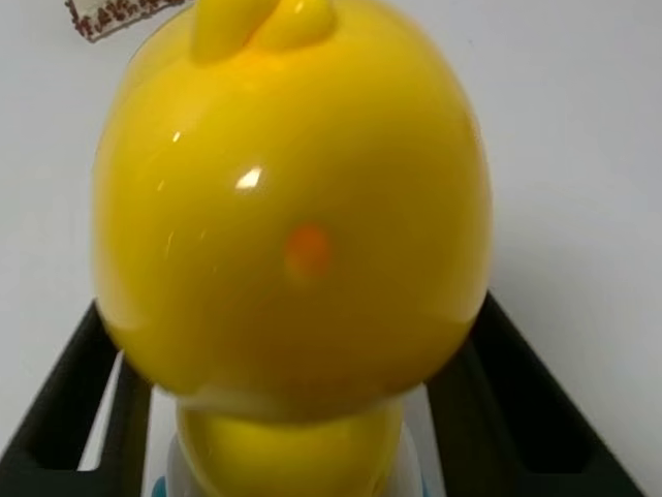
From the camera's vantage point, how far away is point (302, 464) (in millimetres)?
106

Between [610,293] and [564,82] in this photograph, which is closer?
[610,293]

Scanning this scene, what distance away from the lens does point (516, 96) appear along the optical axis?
0.25 metres

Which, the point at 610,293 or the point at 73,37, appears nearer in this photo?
the point at 610,293

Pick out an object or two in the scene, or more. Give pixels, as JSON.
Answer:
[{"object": "duck", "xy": [291, 213]}]

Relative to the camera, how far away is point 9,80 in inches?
10.38

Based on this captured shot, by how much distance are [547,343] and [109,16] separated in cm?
20.6

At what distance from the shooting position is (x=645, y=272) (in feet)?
0.67

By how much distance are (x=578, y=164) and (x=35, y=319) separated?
17.7 cm

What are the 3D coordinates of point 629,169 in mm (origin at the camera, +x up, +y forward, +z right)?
(23, 226, 90)

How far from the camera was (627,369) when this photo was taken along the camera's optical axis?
0.610ft

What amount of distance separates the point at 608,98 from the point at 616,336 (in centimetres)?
9.2

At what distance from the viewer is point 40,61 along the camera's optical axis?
269 millimetres

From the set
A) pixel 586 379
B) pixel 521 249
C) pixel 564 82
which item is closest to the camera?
pixel 586 379

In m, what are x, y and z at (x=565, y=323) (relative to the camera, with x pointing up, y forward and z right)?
(-0.021, 0.194, 0.062)

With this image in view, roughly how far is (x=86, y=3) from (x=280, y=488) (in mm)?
224

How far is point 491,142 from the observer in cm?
23.5

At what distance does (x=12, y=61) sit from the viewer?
0.27m
